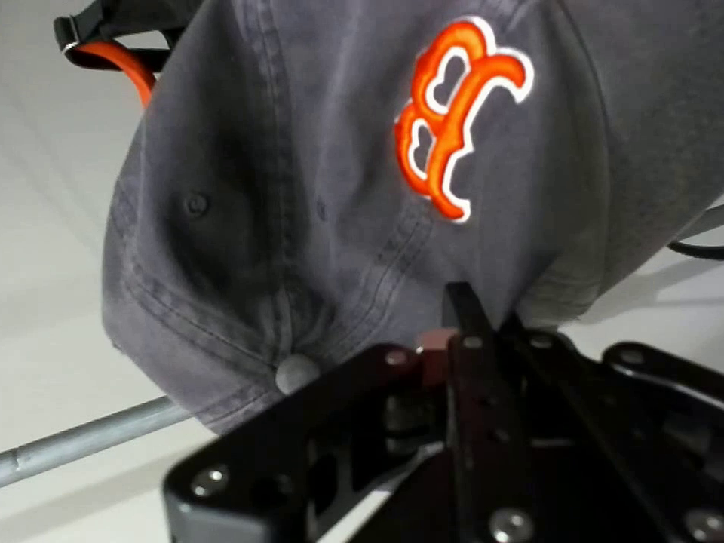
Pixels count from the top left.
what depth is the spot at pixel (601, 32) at 12.7 centimetres
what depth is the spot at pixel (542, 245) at 14.1 centimetres
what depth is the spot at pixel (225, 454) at 9.2 centimetres
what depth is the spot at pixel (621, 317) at 80.5 centimetres
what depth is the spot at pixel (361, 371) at 11.5 centimetres
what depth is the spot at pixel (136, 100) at 105.1 centimetres
